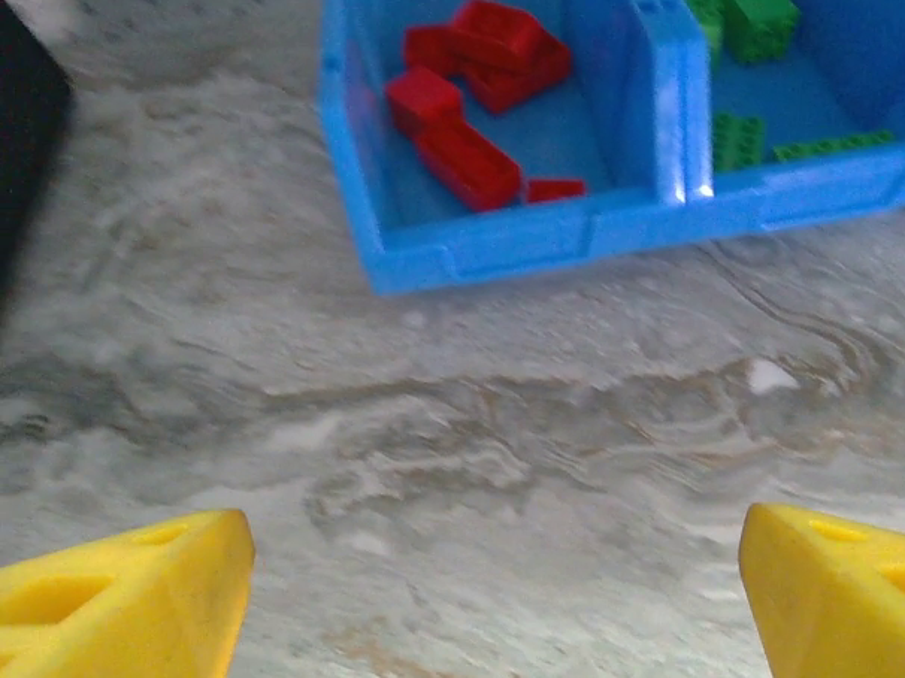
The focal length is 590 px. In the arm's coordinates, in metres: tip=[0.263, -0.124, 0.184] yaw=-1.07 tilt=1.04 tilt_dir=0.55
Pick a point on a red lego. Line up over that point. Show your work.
Red lego: pixel (423, 99)
Where the gripper would land: (529, 644)
Gap right in the picture ≈ -0.051 m
Gap up in the picture ≈ 0.289 m
Picture right, in the arm's axes = (cos(yaw), sin(yaw)) = (cos(-1.07), sin(-1.07)) = (0.480, -0.877)
Picture up, in the arm's axes = (-sin(yaw), cos(yaw)) = (0.877, 0.480)
Move = gap right × picture right + gap up × picture up = -0.051 × (0.480, -0.877) + 0.289 × (0.877, 0.480) = (0.229, 0.183) m
Target = tip + move = (0.263, -0.124) + (0.229, 0.183) = (0.492, 0.059) m
Distance to move = √(0.229² + 0.183²) = 0.293 m
Lined up before the move (within 0.02 m)? 0.293 ≥ 0.02, so no
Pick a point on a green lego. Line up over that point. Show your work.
Green lego: pixel (762, 14)
Where the gripper would land: (529, 644)
Gap right in the picture ≈ 0.163 m
Gap up in the picture ≈ 0.343 m
Picture right, in the arm's axes = (cos(yaw), sin(yaw)) = (cos(-1.07), sin(-1.07)) = (0.480, -0.877)
Picture up, in the arm's axes = (-sin(yaw), cos(yaw)) = (0.877, 0.480)
Move = gap right × picture right + gap up × picture up = 0.163 × (0.480, -0.877) + 0.343 × (0.877, 0.480) = (0.379, 0.022) m
Target = tip + move = (0.263, -0.124) + (0.379, 0.022) = (0.642, -0.102) m
Distance to move = √(0.379² + 0.022²) = 0.380 m
Lined up before the move (within 0.02 m)? 0.380 ≥ 0.02, so no
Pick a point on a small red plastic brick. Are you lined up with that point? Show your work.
Small red plastic brick: pixel (459, 156)
Where the gripper would land: (529, 644)
Gap right in the picture ≈ -0.030 m
Gap up in the picture ≈ 0.250 m
Picture right, in the arm's axes = (cos(yaw), sin(yaw)) = (cos(-1.07), sin(-1.07)) = (0.480, -0.877)
Picture up, in the arm's axes = (-sin(yaw), cos(yaw)) = (0.877, 0.480)
Move = gap right × picture right + gap up × picture up = -0.030 × (0.480, -0.877) + 0.250 × (0.877, 0.480) = (0.205, 0.146) m
Target = tip + move = (0.263, -0.124) + (0.205, 0.146) = (0.468, 0.022) m
Distance to move = √(0.205² + 0.146²) = 0.252 m
Lined up (within 0.02 m)? 0.252 ≥ 0.02, so no
